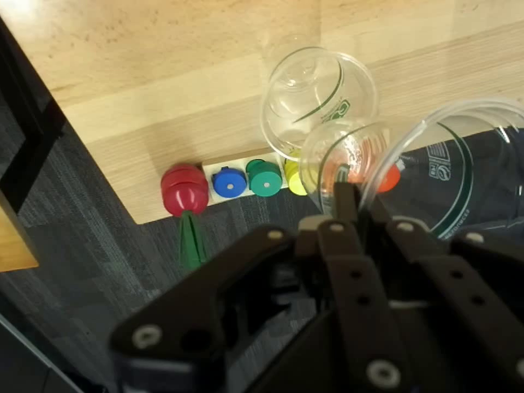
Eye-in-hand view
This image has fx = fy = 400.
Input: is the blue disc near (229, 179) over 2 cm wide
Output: yes
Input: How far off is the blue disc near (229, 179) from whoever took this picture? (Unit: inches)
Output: about 17.4 in
